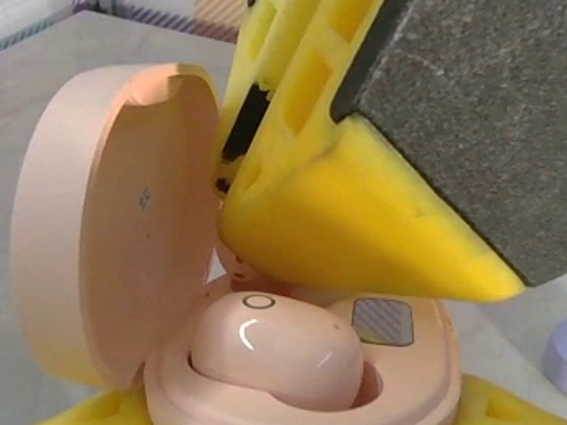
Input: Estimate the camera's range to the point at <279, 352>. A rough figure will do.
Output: 72 mm.
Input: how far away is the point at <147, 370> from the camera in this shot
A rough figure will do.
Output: 76 mm.
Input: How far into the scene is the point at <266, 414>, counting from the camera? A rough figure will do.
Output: 67 mm.
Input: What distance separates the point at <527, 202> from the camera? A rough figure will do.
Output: 71 mm.
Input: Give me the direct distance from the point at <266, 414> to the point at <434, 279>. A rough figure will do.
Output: 27 mm.
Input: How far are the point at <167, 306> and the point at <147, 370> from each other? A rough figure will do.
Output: 15 mm.
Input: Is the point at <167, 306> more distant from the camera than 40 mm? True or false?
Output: True.
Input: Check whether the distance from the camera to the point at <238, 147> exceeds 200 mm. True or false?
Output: False.
